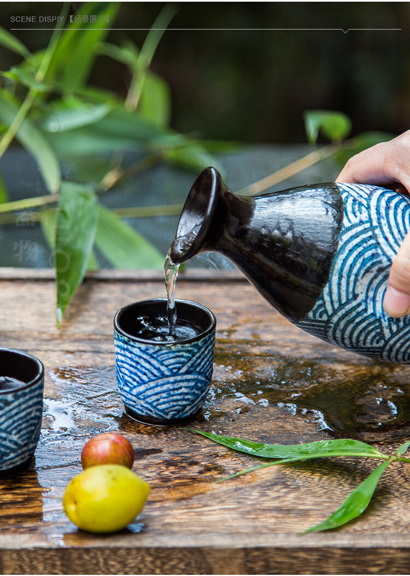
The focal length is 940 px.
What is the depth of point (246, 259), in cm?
46.6
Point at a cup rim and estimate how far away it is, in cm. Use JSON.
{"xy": [165, 344], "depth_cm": 45.0}
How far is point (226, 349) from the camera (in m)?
0.556
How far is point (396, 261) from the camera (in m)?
0.443
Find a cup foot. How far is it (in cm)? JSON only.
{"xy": [157, 420], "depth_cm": 47.4}
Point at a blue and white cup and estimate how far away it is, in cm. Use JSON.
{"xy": [163, 364], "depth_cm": 45.4}
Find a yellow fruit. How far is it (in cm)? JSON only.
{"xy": [104, 498], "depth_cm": 39.2}
